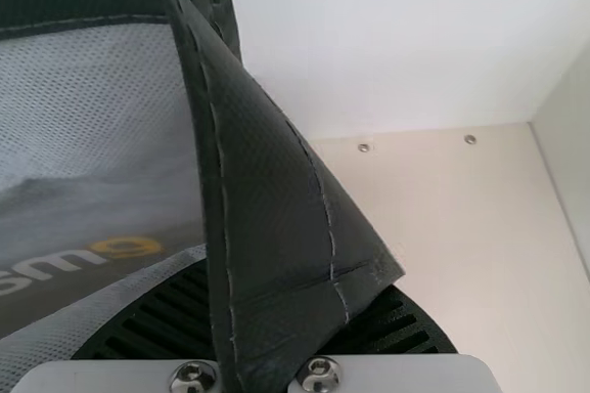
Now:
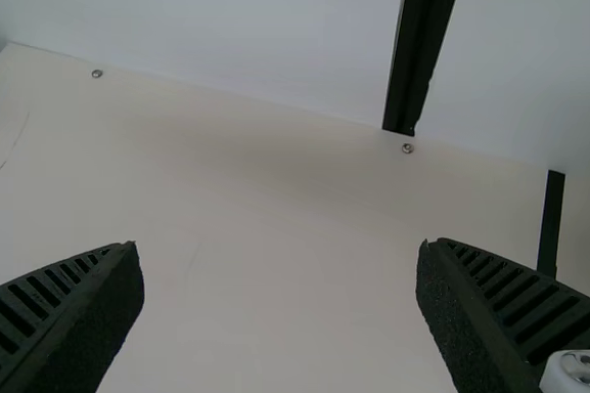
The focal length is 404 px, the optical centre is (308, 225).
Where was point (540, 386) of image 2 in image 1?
on the gripper
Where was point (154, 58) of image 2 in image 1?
out of view
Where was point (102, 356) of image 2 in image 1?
on the gripper
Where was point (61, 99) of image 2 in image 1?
out of view
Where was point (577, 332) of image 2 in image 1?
on the gripper
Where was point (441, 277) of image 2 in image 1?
on the gripper
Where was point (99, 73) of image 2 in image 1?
out of view
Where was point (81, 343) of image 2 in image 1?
on the gripper
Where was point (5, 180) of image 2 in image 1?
out of view
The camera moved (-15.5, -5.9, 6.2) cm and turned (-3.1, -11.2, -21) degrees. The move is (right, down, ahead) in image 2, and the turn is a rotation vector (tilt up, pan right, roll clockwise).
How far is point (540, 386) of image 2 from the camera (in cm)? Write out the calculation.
Same point in image 1: it moves with the camera, so can't triangulate
Estimated depth ~ 6.3 cm
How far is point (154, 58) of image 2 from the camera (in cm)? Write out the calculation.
Same point in image 1: out of view, so can't triangulate
Estimated depth ~ 51.6 cm
